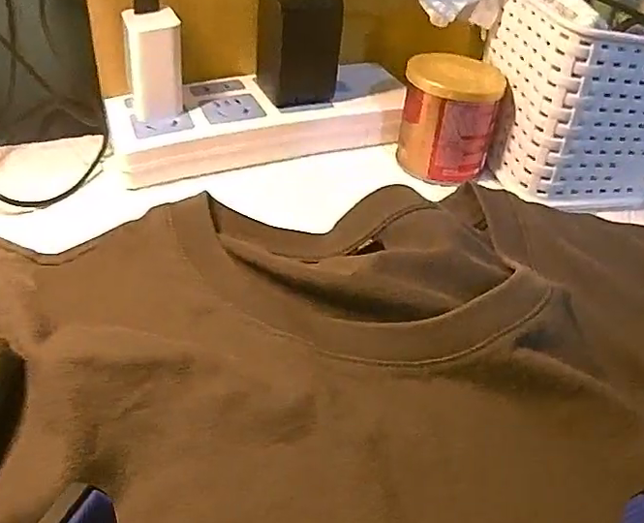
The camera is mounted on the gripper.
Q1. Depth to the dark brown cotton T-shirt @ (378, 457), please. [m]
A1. 0.196m.

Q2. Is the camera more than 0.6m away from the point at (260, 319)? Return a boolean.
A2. False

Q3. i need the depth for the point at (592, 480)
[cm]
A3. 18.9cm.

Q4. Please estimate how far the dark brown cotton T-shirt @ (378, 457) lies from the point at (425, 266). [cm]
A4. 8.1cm.

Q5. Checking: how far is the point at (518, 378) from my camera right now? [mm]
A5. 213mm.

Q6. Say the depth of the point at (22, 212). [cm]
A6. 29.2cm.

